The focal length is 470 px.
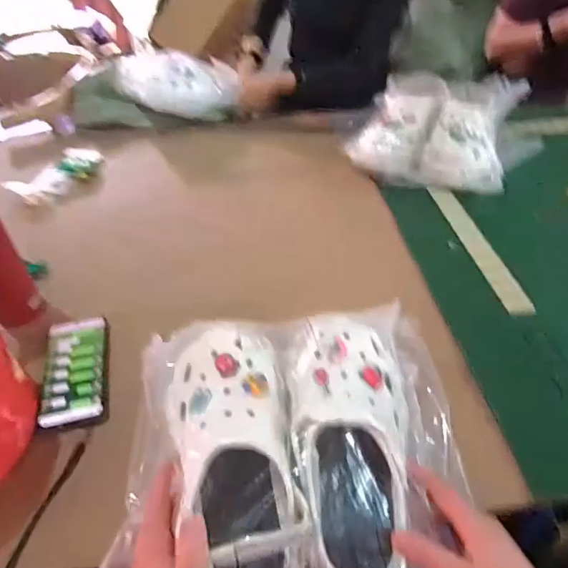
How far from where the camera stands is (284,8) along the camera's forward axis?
138.1 cm

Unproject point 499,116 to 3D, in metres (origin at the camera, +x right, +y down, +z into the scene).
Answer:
(0.478, -0.372, 1.045)

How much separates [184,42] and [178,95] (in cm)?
144.7

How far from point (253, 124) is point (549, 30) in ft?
2.91

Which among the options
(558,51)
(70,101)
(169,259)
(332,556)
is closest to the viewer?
(332,556)

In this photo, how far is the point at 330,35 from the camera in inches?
52.05

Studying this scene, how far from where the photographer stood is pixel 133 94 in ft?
3.60

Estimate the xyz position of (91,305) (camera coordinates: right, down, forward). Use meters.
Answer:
(-0.302, 0.034, 0.739)

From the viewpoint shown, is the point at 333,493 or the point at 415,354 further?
the point at 415,354

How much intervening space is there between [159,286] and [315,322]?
369 mm

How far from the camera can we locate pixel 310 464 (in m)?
0.41

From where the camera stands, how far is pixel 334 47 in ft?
4.37

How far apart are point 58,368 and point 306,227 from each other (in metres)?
0.47

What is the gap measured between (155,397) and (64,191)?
0.63 meters

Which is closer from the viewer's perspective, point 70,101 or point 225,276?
point 225,276

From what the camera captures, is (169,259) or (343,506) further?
(169,259)

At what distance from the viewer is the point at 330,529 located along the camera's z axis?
1.308 feet

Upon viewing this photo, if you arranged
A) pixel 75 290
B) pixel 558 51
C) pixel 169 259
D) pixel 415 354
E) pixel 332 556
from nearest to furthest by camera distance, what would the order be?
pixel 332 556 → pixel 415 354 → pixel 75 290 → pixel 169 259 → pixel 558 51

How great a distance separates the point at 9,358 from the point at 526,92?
1106 mm

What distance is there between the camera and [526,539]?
0.85m

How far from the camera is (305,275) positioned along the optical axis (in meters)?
0.82

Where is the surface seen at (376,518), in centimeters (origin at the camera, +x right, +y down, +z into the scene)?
(7.8, 19.8, 39.8)

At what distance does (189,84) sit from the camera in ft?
3.85
